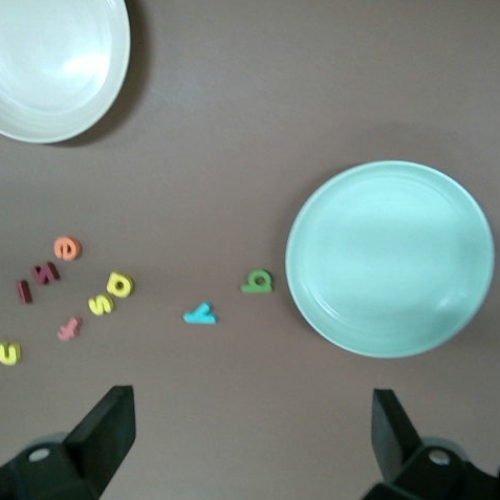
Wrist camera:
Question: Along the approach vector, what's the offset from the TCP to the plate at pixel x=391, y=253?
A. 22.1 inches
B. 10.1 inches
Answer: B. 10.1 inches

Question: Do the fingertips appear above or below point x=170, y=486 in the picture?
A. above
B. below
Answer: A. above

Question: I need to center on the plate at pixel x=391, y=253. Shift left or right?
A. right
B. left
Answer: A. right

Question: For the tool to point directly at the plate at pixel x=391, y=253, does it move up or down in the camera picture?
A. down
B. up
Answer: B. up

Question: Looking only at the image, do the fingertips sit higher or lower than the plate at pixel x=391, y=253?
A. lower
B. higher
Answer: A. lower

